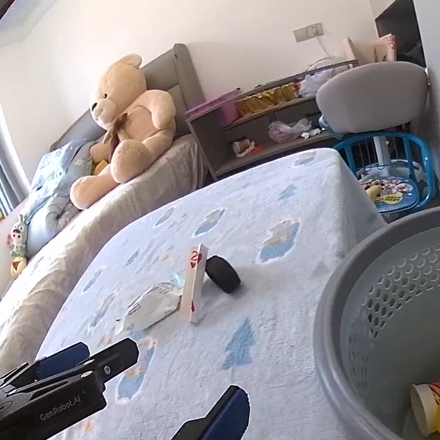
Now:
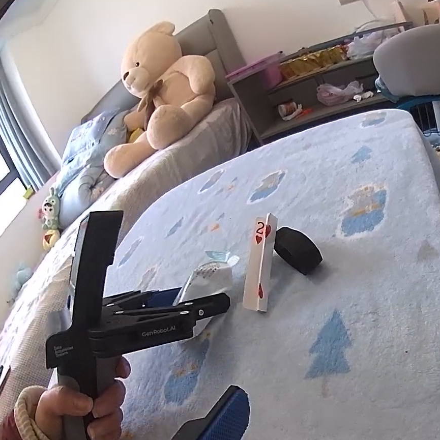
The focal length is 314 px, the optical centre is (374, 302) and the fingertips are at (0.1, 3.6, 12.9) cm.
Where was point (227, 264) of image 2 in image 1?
[175, 286]
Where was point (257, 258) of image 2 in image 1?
[191, 280]
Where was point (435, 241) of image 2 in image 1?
[328, 261]
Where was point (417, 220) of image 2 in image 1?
[318, 245]
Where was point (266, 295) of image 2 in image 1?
[198, 309]
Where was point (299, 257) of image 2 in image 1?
[222, 279]
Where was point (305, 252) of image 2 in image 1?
[227, 275]
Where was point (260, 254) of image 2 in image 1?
[193, 278]
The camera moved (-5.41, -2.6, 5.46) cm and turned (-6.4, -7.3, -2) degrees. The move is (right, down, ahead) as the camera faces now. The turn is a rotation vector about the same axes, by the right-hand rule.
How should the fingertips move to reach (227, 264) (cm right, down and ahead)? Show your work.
In image 1: (175, 286)
Lens distortion: too large to triangulate
Estimated depth ≈ 27.7 cm
Right of the camera ≈ -14.2 cm
Down from the camera ≈ -3.6 cm
From the fingertips = (right, down, depth) - fingertips = (-14.2, -3.6, 27.7) - (0.1, 3.6, 12.9) = (-14.3, -7.2, 14.8) cm
If I closed now, would that point be between the fingertips? no
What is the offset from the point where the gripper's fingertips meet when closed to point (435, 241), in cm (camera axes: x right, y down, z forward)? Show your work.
In image 1: (328, 261)
Lens distortion: small
Without the rotation = (328, 261) rotated by (6.4, 7.3, 2) degrees = (370, 224)
Parallax in x = 370 - 435 = -65 px
Pixels from centre = 370 - 374 = -4 px
Depth = (focal length × move right - pixels from centre × move ahead) / parallax = (314 × (-5.41) - (-4) × 5.46) / (-65) = (-1698.74 - (-21.84)) / (-65) = -1676.9 / (-65) = 25.8 cm
Right of the camera ≈ 5.2 cm
Down from the camera ≈ -5.1 cm
From the fingertips = (right, down, depth) - fingertips = (5.2, -5.1, 25.8) - (0.1, 3.6, 12.9) = (5.1, -8.7, 12.9) cm
If I closed now, would that point be between the fingertips? no
